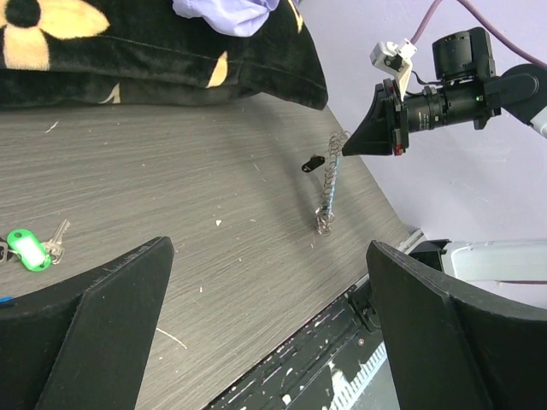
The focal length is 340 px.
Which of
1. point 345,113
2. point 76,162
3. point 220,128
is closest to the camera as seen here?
point 76,162

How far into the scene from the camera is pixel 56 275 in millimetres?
337

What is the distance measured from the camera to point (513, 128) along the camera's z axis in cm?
70.6

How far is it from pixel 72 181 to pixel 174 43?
20.7 centimetres

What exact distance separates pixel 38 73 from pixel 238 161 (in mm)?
307

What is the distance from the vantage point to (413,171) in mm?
858

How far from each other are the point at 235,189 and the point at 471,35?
1.304 ft

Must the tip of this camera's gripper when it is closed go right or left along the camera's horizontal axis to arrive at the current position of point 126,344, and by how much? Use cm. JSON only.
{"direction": "left", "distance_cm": 4.3}

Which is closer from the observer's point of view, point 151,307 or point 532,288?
point 151,307

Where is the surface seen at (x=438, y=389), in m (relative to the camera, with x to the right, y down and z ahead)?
(0.043, 0.047, 0.086)

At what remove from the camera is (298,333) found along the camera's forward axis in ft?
1.596

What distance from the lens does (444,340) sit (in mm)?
82

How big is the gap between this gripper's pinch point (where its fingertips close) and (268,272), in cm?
36.7

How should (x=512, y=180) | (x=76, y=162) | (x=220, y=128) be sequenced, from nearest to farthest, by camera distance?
(x=76, y=162), (x=220, y=128), (x=512, y=180)

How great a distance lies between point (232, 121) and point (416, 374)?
578 millimetres

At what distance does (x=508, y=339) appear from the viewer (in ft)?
0.198

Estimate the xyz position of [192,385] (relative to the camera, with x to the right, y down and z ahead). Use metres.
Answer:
(-0.089, 0.197, 0.366)

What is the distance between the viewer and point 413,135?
2.750 feet

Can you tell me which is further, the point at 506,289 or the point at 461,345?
the point at 506,289

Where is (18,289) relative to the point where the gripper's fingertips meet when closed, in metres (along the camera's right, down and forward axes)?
(-0.239, 0.061, 0.164)

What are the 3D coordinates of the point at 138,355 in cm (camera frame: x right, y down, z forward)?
(-4.6, 5.0, 11.2)

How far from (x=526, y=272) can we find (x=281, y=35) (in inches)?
19.64

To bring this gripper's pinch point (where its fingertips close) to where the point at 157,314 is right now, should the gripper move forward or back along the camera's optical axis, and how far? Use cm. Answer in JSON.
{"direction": "back", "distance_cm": 1.8}

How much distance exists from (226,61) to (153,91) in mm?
113

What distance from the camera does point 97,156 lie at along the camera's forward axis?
1.401ft

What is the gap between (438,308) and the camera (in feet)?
0.280

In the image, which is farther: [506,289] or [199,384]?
[506,289]
